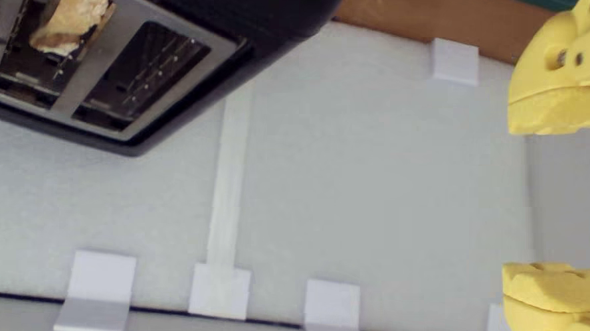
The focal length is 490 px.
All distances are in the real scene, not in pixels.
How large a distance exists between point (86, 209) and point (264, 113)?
11.55 inches

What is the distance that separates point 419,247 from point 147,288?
39.6 centimetres

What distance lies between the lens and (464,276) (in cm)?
73.7

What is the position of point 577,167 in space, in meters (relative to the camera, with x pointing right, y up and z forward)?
(0.395, -0.005, 0.739)

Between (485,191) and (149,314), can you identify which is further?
(485,191)

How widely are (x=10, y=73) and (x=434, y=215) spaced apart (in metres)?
0.590

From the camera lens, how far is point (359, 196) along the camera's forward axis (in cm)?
73.4

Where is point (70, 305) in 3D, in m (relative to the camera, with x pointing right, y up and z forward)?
(-0.276, -0.172, 0.567)

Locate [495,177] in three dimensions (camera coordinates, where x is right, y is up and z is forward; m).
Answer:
(0.309, -0.020, 0.798)

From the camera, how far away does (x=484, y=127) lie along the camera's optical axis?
823 millimetres

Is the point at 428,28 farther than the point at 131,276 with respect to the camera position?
Yes

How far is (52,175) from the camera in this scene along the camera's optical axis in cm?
62.5

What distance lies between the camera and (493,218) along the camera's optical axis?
77.6 centimetres

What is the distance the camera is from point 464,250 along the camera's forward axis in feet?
2.457

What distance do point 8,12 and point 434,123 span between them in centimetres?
61.6

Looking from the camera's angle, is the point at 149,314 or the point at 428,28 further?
the point at 428,28

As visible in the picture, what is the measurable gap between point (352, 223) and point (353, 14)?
1.092 ft

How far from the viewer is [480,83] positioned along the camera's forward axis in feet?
2.777

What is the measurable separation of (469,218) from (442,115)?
6.59 inches

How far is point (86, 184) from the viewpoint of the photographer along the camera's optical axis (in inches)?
25.02

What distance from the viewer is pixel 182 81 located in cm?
45.0
